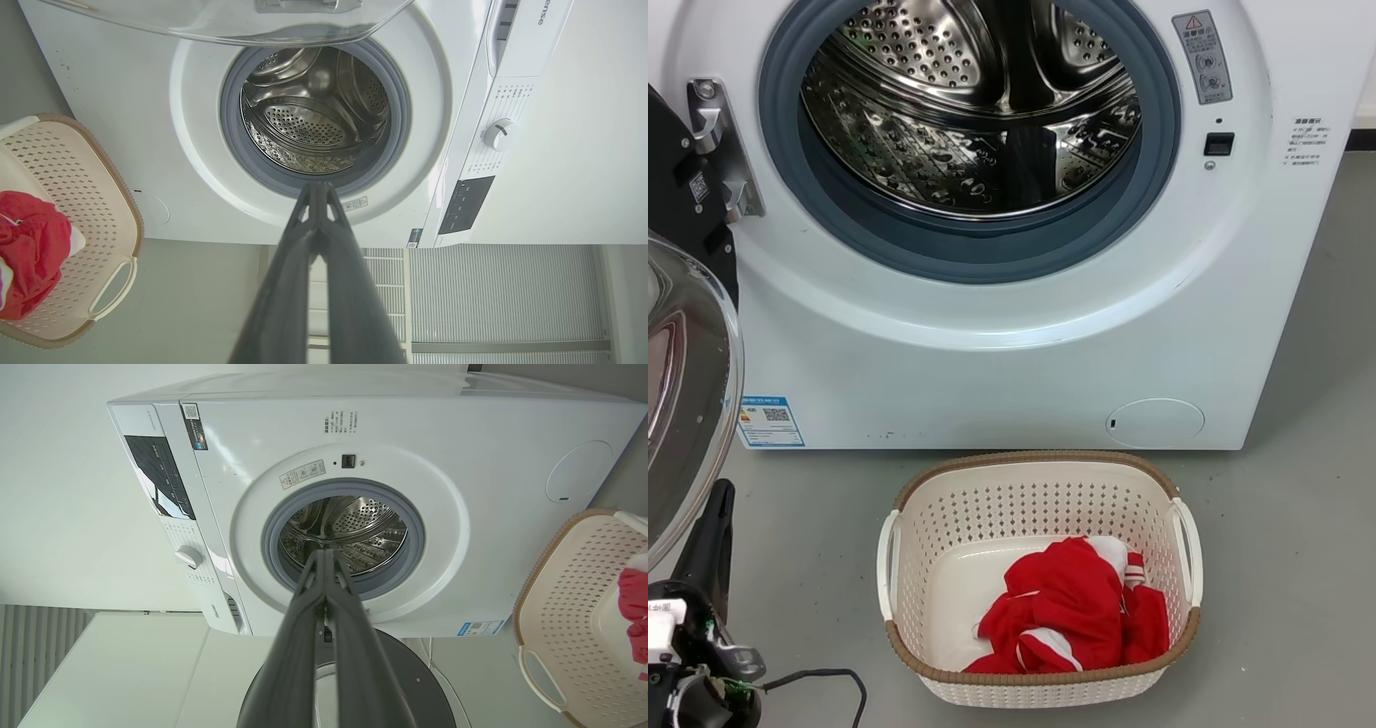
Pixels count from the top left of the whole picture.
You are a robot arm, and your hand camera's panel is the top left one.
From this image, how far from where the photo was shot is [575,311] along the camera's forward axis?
1.699m

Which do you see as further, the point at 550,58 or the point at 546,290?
the point at 546,290

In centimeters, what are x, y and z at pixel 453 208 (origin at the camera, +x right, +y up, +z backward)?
(28.2, -7.6, -53.3)

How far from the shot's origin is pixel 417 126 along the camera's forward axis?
0.446m

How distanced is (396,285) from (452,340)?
622 millimetres

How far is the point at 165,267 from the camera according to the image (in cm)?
75.7

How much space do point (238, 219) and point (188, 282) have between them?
51.7 cm

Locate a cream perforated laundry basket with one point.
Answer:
(86, 212)

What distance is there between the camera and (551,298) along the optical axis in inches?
70.63

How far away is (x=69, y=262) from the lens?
42.4 centimetres

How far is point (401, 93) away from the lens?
41.6 centimetres

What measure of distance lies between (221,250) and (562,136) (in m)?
1.227

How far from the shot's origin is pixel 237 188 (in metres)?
0.537

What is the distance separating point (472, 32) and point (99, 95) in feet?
2.049

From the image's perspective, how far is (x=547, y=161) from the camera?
19.43 inches

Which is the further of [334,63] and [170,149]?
[334,63]

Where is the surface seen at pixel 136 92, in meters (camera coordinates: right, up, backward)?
(-0.322, 0.141, -0.419)

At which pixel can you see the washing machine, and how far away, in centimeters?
(126, 101), 43.0 centimeters

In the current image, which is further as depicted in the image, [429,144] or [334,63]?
[334,63]
